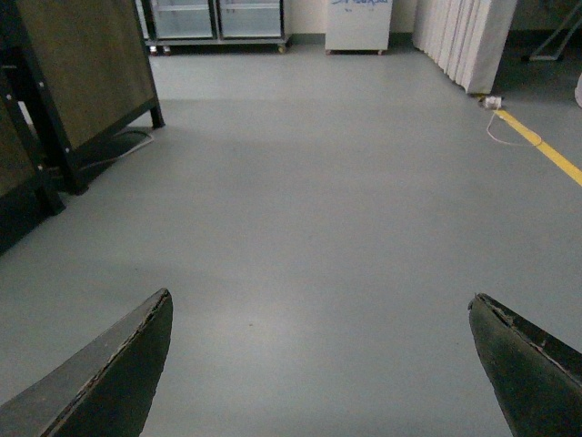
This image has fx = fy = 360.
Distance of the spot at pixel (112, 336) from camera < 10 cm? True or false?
True.

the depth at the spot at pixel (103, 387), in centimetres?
Around 6.8 cm.

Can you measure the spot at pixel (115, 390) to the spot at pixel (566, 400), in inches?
Around 3.5 in.

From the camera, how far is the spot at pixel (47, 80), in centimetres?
Around 107.1 cm.

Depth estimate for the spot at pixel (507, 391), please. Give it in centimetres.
Around 8.4 cm.

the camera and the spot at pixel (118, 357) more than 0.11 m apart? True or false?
False.

